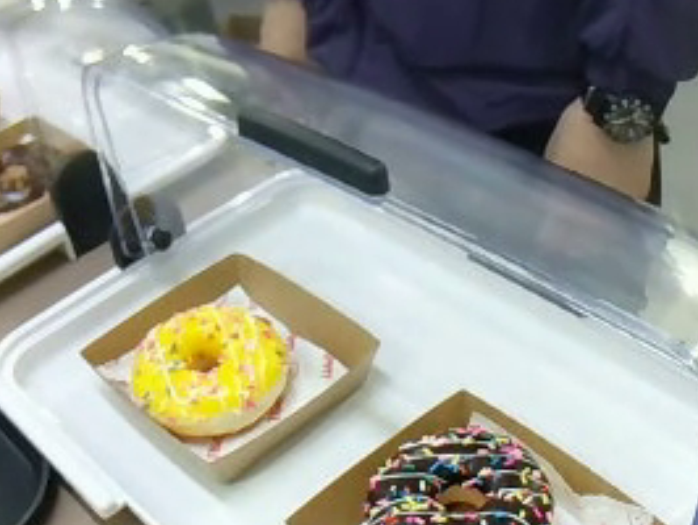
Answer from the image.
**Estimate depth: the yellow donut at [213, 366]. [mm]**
Roughly 565 millimetres from the viewpoint.

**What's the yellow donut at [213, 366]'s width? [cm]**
About 9.4 centimetres.

